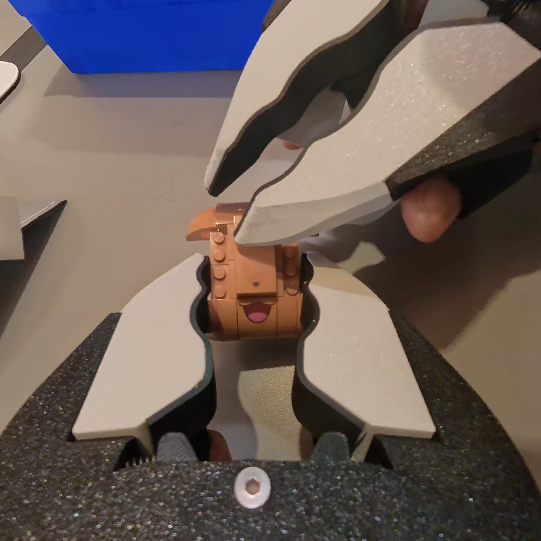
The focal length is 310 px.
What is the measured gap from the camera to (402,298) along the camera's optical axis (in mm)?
165

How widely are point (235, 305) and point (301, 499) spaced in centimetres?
8.0

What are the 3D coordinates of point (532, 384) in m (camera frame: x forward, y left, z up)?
(0.142, -0.116, -0.051)

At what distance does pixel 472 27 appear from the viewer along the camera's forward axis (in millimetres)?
79

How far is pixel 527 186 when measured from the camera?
184 mm

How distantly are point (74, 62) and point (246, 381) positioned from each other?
1.048 ft

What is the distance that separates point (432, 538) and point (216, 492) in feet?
0.11

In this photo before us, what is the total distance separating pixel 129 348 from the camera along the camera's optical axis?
0.256 feet

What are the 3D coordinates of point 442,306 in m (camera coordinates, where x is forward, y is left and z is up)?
(0.161, -0.087, -0.019)

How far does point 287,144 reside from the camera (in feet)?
0.64

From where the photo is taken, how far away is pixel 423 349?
8.2cm

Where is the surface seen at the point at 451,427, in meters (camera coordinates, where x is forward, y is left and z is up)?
(0.063, -0.036, -0.032)

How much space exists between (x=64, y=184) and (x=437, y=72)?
0.25m

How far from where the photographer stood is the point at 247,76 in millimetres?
108

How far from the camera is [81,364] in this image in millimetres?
73

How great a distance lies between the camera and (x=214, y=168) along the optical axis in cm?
11.6
